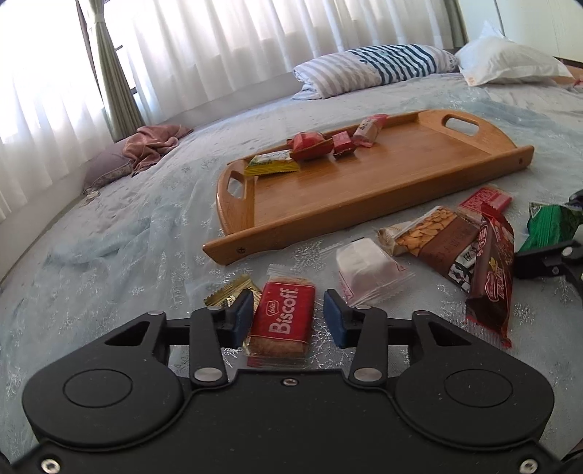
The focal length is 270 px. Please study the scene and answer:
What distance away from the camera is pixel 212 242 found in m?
0.230

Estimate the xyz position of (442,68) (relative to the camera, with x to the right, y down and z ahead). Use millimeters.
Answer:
(805, -857, 1090)

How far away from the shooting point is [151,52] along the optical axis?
126.6cm

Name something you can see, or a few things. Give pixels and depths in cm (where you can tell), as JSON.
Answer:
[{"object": "red Biscoff biscuit", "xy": [283, 321], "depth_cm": 15.2}, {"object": "pale blue bedspread", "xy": [109, 255], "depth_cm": 32.0}, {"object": "gold wrapper", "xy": [228, 294]}]

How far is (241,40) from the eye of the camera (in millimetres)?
1333

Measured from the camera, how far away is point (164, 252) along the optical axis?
0.259 metres

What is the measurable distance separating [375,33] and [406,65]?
0.483 metres

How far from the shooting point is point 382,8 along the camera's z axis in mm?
1257

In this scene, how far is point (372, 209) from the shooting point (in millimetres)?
227

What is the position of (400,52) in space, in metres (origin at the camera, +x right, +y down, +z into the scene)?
(0.598, -0.963, 1.158)

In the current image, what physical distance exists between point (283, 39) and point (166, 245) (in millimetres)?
1578

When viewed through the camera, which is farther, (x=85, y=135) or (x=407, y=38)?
(x=407, y=38)

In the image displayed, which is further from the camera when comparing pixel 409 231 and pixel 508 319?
pixel 409 231

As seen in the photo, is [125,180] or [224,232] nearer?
[224,232]

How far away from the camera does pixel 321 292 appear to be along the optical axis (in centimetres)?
17.8

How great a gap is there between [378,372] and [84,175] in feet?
4.826

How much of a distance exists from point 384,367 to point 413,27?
6.637ft

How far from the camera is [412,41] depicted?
135.2cm
